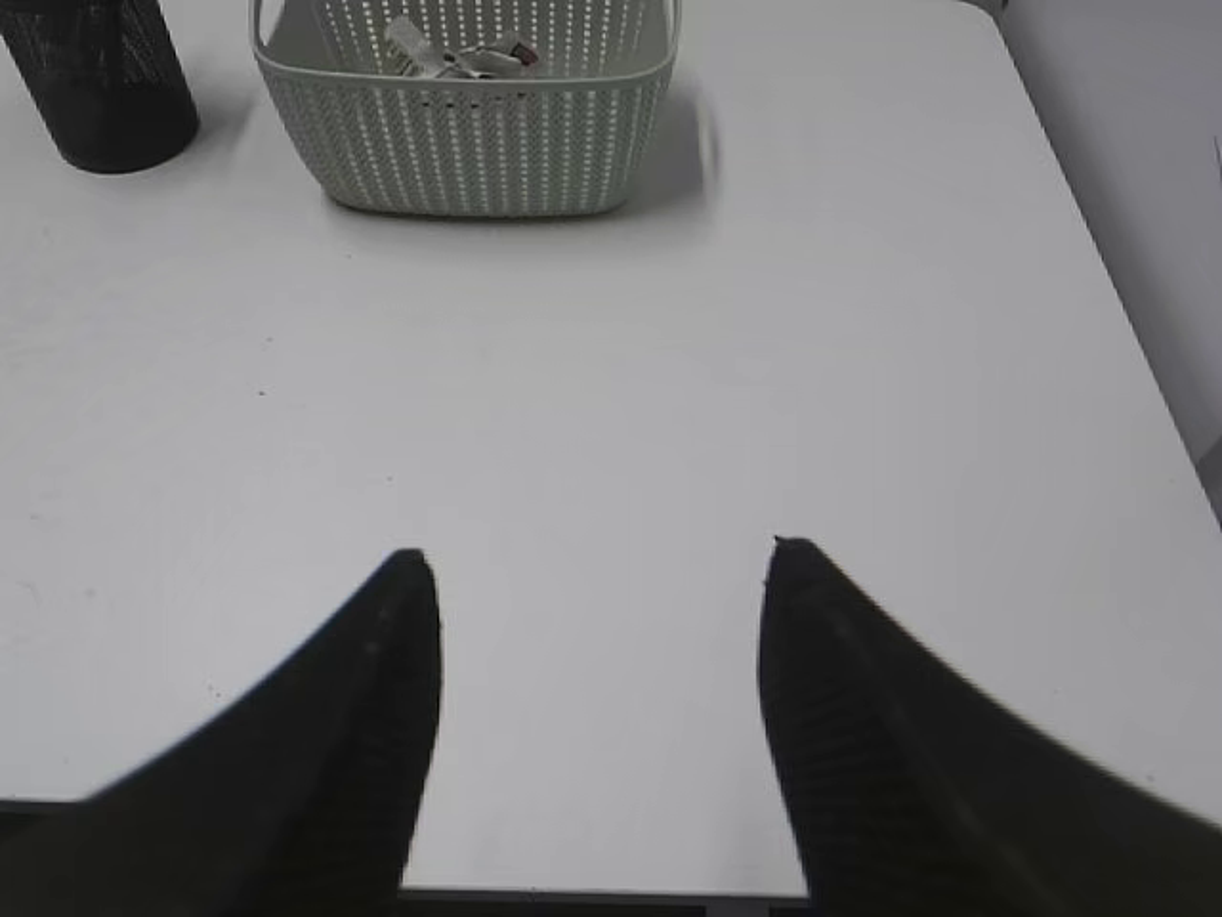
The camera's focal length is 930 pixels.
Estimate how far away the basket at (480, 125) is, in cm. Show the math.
Physical size ≈ 18.4 cm
Edge pixels: (277, 109), (659, 109)
Apparent size = 659 − 277 = 382 px
Depth = focal length × physical size / apparent size = 930 × 18.4 / 382 = 44.8 cm
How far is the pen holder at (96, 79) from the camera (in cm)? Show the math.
Physical size ≈ 7.6 cm
Edge pixels: (33, 99), (175, 48)
Apparent size = √((175 − 33)² + (99 − 48)²) = 151 px
Depth = focal length × physical size / apparent size = 930 × 7.6 / 151 = 46.8 cm
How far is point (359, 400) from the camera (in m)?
0.425
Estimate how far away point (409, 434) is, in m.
0.414
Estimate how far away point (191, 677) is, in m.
0.344
